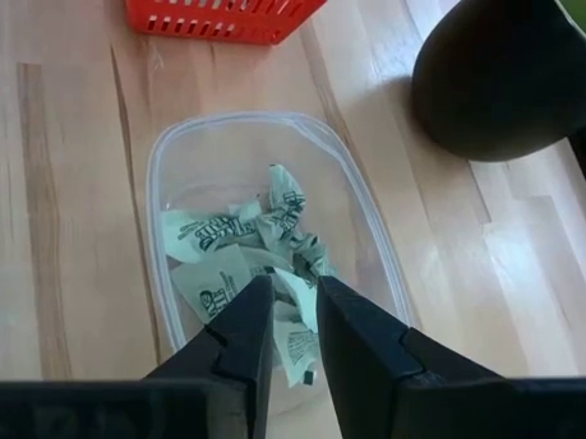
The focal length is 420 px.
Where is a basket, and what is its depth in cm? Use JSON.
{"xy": [245, 21], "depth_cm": 22.2}
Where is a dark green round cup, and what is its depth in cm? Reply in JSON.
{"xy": [529, 64], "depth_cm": 20.4}
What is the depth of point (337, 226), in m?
0.23
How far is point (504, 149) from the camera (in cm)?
24.8
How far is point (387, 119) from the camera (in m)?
0.27
